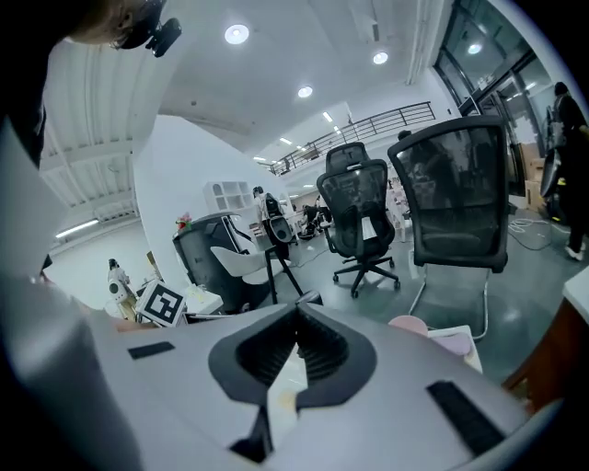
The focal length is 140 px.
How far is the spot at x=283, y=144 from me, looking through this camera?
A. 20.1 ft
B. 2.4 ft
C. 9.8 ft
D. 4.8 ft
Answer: A
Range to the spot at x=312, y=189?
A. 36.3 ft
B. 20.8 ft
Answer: B
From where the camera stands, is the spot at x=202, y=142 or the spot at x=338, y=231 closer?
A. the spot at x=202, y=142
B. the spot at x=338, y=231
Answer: B
